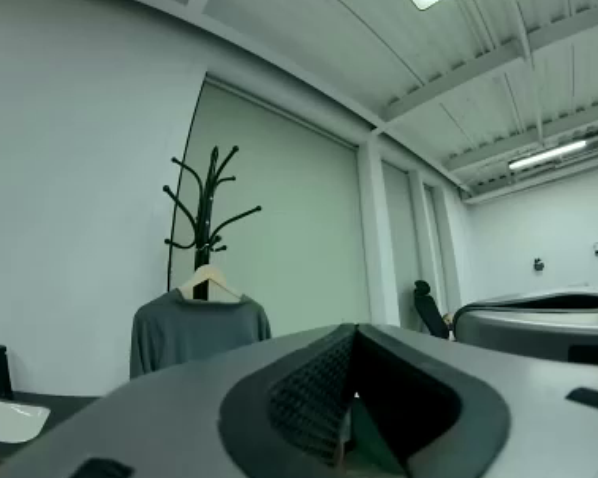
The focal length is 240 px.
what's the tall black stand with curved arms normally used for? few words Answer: hanging coats and clothes
Say how much deeper the surface at (432, 288) sits than the surface at (367, 187). Answer: Roughly 0.38 metres.
Give the depth of the black coat rack located at (206, 222) relative to the camera. Answer: 0.90 metres from the camera.
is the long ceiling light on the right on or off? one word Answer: On
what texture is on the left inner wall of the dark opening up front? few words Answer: bumpy, grid-like texture
